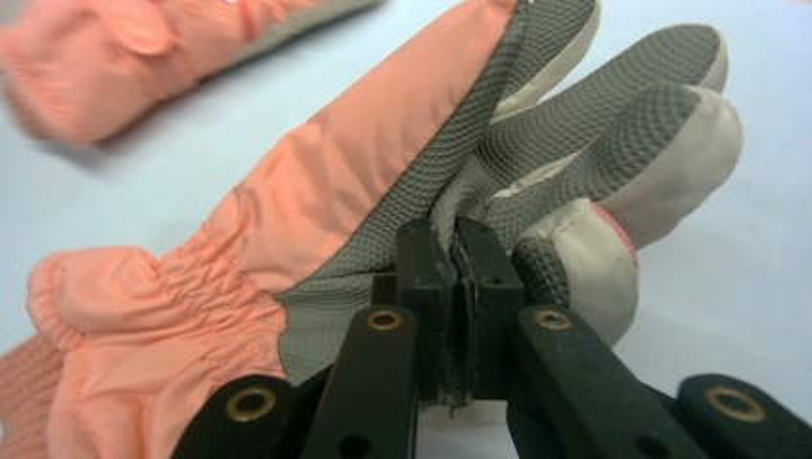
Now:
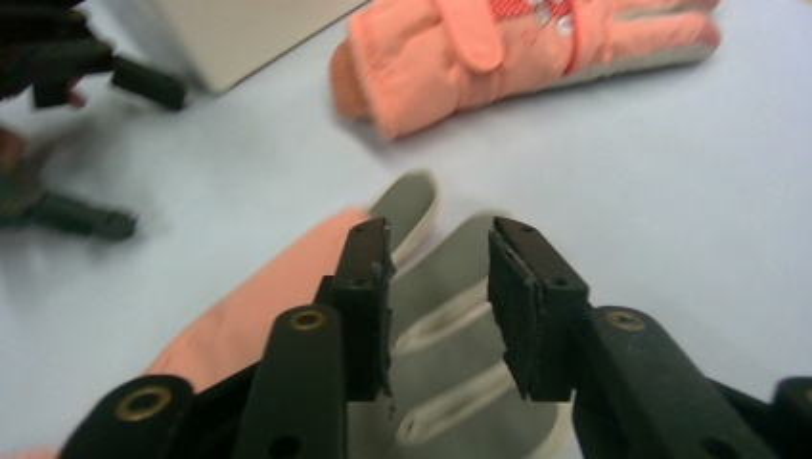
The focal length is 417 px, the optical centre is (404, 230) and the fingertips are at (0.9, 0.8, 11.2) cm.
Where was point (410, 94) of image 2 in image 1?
[83, 96]
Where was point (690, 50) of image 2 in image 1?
out of view
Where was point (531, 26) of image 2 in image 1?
[193, 1]
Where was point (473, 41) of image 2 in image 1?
[131, 26]
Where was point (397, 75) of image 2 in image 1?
[60, 80]
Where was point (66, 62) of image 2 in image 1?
out of view
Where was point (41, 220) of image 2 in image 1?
out of view
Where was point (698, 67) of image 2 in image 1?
[380, 7]
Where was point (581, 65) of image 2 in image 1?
[259, 28]
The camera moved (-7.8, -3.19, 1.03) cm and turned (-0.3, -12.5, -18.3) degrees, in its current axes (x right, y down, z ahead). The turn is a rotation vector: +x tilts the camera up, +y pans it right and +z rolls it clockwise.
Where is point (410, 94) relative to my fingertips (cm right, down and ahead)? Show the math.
Same point in image 1: (83, 96)
Lens distortion: small
Corrected for the turn = (83, 96) rotated by (0.3, 12.5, 18.3) degrees = (256, 39)
Disparity in x = 256 − 410 = -154 px
Pixels from centre = 256 − 404 = -148 px
Depth = (focal length × move right − pixels from centre × move ahead) / disparity = (417 × (-7.8) − (-148) × 1.03) / (-154) = (-3252.6 − (-152.44)) / (-154) = -3100.16 / (-154) = 20.1 cm
Right of the camera = (x − centre x) × depth / focal length = (410 − 404) × 20.1 / 417 = 0.3 cm
Down from the camera = (y − centre y) × depth / focal length = (94 − 230) × 20.1 / 417 = -6.6 cm
Offset = (right, down, depth) − fingertips = (0.3, -6.6, 20.1) − (0.9, 0.8, 11.2) = (-0.6, -7.4, 8.9) cm
Is that point where the fingertips would close? no
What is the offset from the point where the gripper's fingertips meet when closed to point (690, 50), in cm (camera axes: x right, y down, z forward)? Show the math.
Same point in image 1: out of view, so can't triangulate
Depth by eye ≈ 20.8 cm
Right of the camera ≈ 14.4 cm
Down from the camera ≈ -9.1 cm
Offset = (right, down, depth) − fingertips = (14.4, -9.1, 20.8) − (0.9, 0.8, 11.2) = (13.5, -9.9, 9.6) cm
Is that point where the fingertips would close? no
